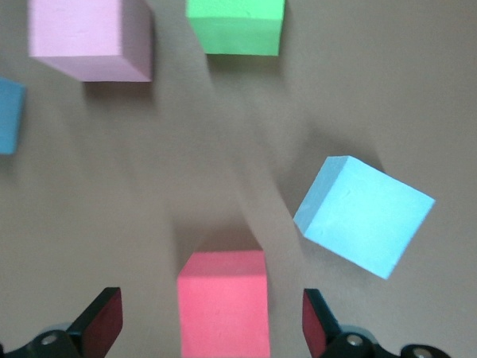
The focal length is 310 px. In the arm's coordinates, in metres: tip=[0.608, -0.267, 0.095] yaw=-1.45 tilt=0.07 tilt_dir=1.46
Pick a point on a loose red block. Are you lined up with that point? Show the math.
Loose red block: pixel (222, 303)
Where the gripper would land: (221, 276)
Error right in the picture ≈ 0.001 m
Error up in the picture ≈ -0.017 m
Picture right, in the arm's axes = (cos(yaw), sin(yaw)) = (cos(-1.45), sin(-1.45)) = (0.121, -0.993)
Picture up, in the arm's axes = (-sin(yaw), cos(yaw)) = (0.993, 0.121)
Move = error right × picture right + error up × picture up = 0.001 × (0.121, -0.993) + (-0.017) × (0.993, 0.121) = (-0.017, -0.003) m
Goal = tip + move = (0.608, -0.267) + (-0.017, -0.003) = (0.591, -0.270) m
Distance to move = √((-0.017)² + (-0.003)²) = 0.017 m
Lined up (within 0.02 m)? 0.017 < 0.02, so yes
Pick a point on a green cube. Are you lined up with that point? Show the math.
Green cube: pixel (235, 23)
Where the gripper would land: (221, 276)
Error right in the picture ≈ 0.013 m
Error up in the picture ≈ 0.167 m
Picture right, in the arm's axes = (cos(yaw), sin(yaw)) = (cos(-1.45), sin(-1.45)) = (0.121, -0.993)
Picture up, in the arm's axes = (-sin(yaw), cos(yaw)) = (0.993, 0.121)
Move = error right × picture right + error up × picture up = 0.013 × (0.121, -0.993) + 0.167 × (0.993, 0.121) = (0.167, 0.007) m
Goal = tip + move = (0.608, -0.267) + (0.167, 0.007) = (0.775, -0.260) m
Distance to move = √(0.167² + 0.007²) = 0.167 m
Lined up (within 0.02 m)? 0.167 ≥ 0.02, so no
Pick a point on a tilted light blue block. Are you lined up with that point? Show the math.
Tilted light blue block: pixel (363, 214)
Where the gripper would land: (221, 276)
Error right in the picture ≈ 0.092 m
Error up in the picture ≈ 0.043 m
Picture right, in the arm's axes = (cos(yaw), sin(yaw)) = (cos(-1.45), sin(-1.45)) = (0.121, -0.993)
Picture up, in the arm's axes = (-sin(yaw), cos(yaw)) = (0.993, 0.121)
Move = error right × picture right + error up × picture up = 0.092 × (0.121, -0.993) + 0.043 × (0.993, 0.121) = (0.054, -0.086) m
Goal = tip + move = (0.608, -0.267) + (0.054, -0.086) = (0.662, -0.353) m
Distance to move = √(0.054² + (-0.086)²) = 0.102 m
Lined up (within 0.02 m)? 0.102 ≥ 0.02, so no
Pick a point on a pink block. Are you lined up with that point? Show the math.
Pink block: pixel (91, 34)
Where the gripper would land: (221, 276)
Error right in the picture ≈ -0.082 m
Error up in the picture ≈ 0.163 m
Picture right, in the arm's axes = (cos(yaw), sin(yaw)) = (cos(-1.45), sin(-1.45)) = (0.121, -0.993)
Picture up, in the arm's axes = (-sin(yaw), cos(yaw)) = (0.993, 0.121)
Move = error right × picture right + error up × picture up = -0.082 × (0.121, -0.993) + 0.163 × (0.993, 0.121) = (0.152, 0.101) m
Goal = tip + move = (0.608, -0.267) + (0.152, 0.101) = (0.760, -0.166) m
Distance to move = √(0.152² + 0.101²) = 0.182 m
Lined up (within 0.02 m)? 0.182 ≥ 0.02, so no
